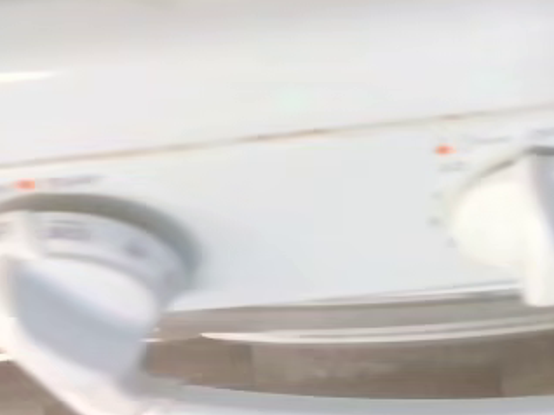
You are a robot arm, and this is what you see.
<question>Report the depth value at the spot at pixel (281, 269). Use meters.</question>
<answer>0.312 meters</answer>
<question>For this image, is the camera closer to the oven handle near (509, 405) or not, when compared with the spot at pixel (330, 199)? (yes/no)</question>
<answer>no</answer>
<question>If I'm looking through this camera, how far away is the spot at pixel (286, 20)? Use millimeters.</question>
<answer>234 millimeters</answer>
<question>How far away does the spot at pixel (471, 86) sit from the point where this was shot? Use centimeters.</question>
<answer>24.1 centimeters</answer>
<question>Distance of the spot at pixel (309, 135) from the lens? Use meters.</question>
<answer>0.257 meters</answer>
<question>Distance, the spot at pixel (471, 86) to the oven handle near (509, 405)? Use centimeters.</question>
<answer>16.1 centimeters</answer>
